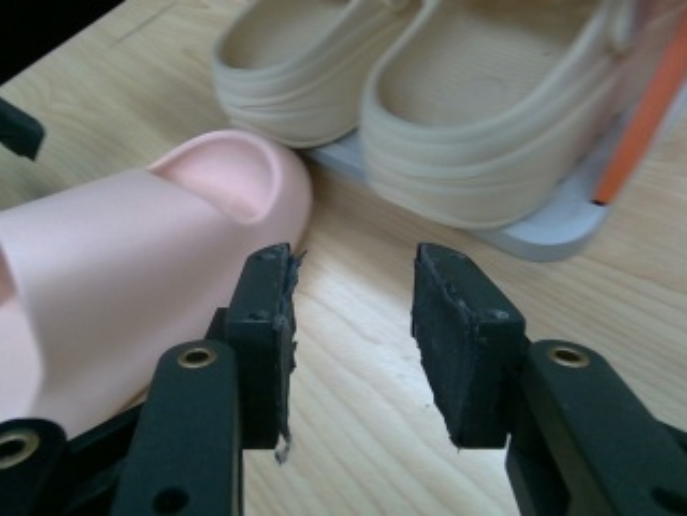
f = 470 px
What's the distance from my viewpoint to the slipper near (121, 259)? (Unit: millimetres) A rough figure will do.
About 168 millimetres.
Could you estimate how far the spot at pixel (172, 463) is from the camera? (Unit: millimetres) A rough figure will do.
About 50 millimetres.
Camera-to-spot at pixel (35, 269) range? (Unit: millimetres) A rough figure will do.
About 155 millimetres.
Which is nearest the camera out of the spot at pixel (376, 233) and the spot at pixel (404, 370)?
The spot at pixel (404, 370).
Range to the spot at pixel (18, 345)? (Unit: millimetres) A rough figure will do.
About 208 millimetres.
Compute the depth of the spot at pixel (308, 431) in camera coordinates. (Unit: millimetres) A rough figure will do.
About 183 millimetres.
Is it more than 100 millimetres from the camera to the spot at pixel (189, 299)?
Yes.
